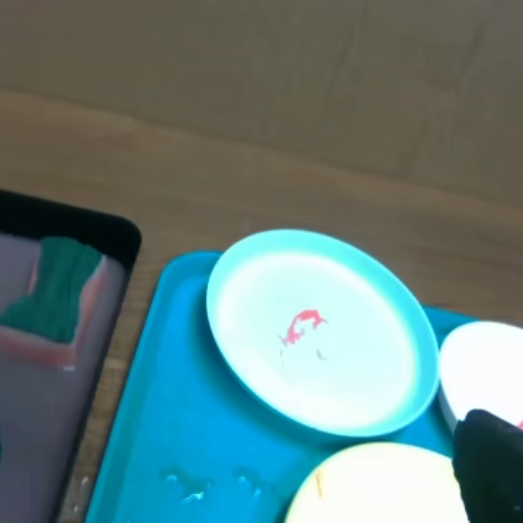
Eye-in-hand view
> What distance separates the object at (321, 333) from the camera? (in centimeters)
37.8 cm
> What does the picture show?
Light-coloured round dishes on a blue tray, next to a dark-rimmed container on a wooden surface.
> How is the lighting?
Overexposed on the dishes, dimmer elsewhere.
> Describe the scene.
A blue tray on a wooden surface holds a pale round plate with a red mark in the middle, along with parts of two other light-coloured round dishes. To the left is a dark-rimmed container with a green and pinkish item in it. A black object, likely part of the gripper, shows at the lower right edge.
